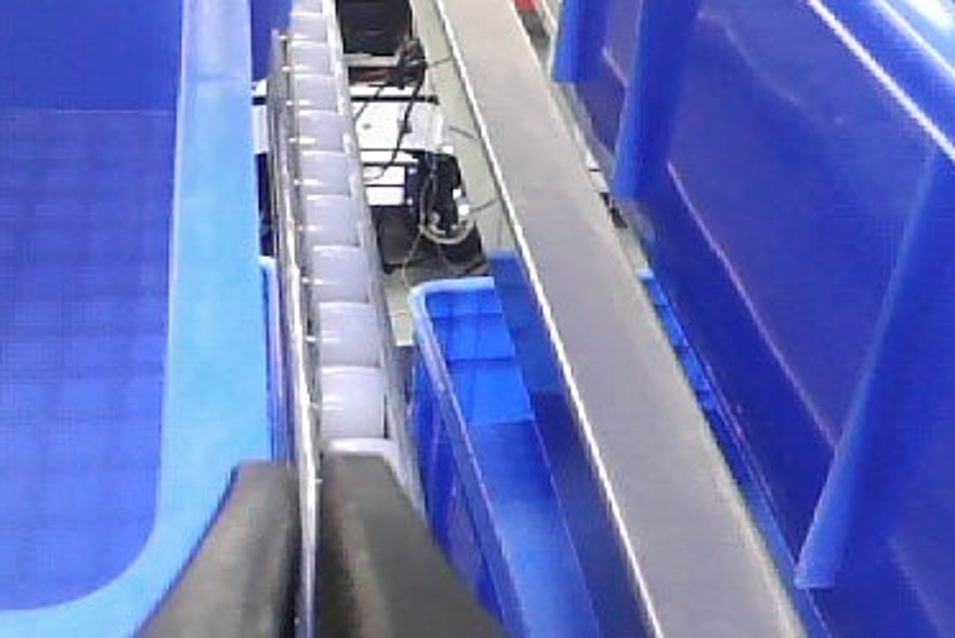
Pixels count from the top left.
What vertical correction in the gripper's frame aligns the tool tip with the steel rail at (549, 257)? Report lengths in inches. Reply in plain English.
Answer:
In the tool frame, the vertical correction needed to align with the steel rail at (549, 257) is 3.9 inches down.
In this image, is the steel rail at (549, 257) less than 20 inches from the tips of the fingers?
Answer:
yep
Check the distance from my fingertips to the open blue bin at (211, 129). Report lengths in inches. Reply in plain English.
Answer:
About 5.6 inches from the open blue bin at (211, 129).
